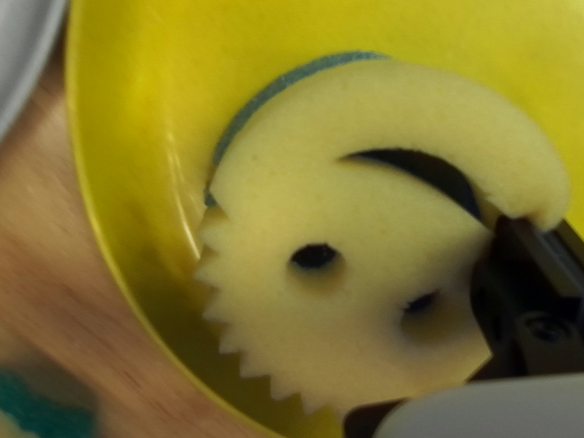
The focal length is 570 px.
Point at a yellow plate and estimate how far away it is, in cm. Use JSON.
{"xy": [151, 271], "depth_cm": 16.9}
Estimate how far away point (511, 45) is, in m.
0.167
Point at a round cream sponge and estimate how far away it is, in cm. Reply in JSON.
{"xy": [364, 197], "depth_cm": 14.0}
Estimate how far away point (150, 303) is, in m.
0.165
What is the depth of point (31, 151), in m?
0.165
